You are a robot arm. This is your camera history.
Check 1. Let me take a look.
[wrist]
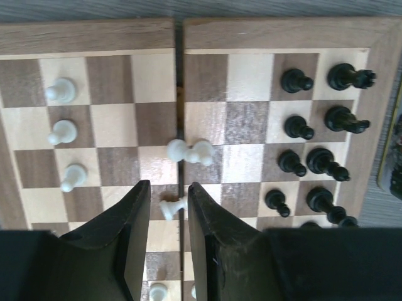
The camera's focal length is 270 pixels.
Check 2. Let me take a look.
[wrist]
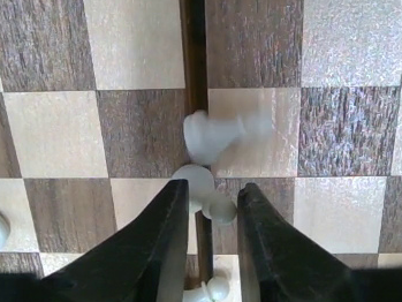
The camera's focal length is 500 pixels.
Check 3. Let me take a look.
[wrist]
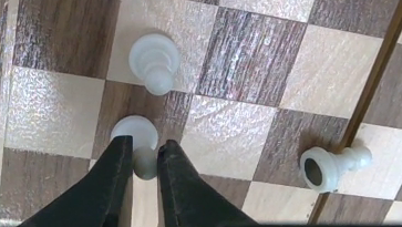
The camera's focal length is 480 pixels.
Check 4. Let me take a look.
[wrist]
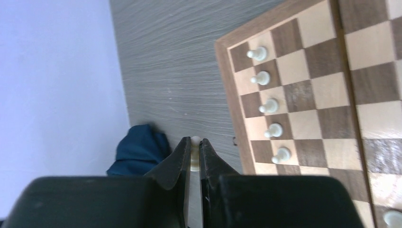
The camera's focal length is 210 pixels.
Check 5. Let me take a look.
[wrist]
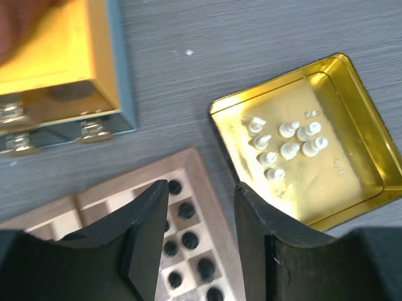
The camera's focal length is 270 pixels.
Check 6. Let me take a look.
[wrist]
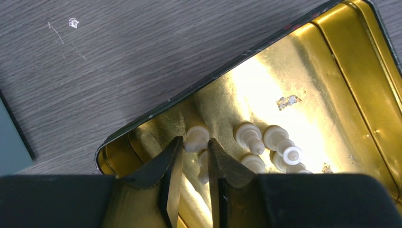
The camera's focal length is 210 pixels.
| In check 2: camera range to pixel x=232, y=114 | 154mm. |
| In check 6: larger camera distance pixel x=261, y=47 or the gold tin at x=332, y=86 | The gold tin at x=332, y=86. |
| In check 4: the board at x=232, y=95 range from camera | 281mm. |
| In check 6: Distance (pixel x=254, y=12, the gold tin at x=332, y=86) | 80mm. |
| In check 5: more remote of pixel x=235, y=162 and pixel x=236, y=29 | Pixel x=236, y=29. |
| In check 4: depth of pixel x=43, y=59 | 532mm. |
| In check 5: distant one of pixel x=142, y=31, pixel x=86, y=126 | Pixel x=142, y=31. |
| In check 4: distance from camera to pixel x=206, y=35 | 326mm. |
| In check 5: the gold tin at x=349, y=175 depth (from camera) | 326mm. |
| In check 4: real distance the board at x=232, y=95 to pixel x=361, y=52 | 145mm. |
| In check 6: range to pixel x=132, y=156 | 164mm. |
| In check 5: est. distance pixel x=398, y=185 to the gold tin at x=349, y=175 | 49mm. |
